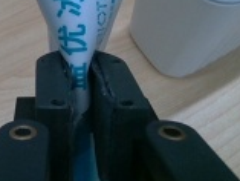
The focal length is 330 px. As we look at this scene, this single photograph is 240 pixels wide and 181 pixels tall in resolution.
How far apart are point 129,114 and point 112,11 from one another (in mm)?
32

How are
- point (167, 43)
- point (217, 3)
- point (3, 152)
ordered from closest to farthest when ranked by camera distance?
1. point (3, 152)
2. point (217, 3)
3. point (167, 43)

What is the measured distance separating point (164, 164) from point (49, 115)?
27 mm

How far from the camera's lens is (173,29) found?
0.24 metres

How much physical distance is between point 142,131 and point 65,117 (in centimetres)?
1.8

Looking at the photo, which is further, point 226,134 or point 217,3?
point 226,134

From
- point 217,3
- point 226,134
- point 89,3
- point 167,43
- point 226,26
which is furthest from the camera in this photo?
point 226,134

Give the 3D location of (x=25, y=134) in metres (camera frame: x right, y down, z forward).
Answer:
(-0.021, 0.010, 0.071)

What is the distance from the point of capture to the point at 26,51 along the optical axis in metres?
0.28

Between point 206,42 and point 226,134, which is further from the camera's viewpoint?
point 226,134

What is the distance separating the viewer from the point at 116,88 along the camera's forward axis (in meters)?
0.09

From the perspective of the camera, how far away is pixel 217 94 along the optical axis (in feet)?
0.97

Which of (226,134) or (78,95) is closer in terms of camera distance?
(78,95)

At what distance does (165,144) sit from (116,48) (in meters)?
0.23

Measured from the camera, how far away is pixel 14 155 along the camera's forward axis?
63mm

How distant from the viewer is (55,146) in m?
0.08

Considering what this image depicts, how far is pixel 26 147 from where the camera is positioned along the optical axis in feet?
0.21

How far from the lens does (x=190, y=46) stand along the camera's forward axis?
0.24m

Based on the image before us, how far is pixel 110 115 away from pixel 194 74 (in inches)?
8.97

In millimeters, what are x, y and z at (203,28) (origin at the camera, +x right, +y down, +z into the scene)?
(51, -39, 220)

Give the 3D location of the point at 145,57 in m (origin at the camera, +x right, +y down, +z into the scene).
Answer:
(0.021, -0.029, 0.298)

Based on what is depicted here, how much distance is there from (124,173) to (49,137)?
2.4 centimetres

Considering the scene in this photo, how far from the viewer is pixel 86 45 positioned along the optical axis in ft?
0.31
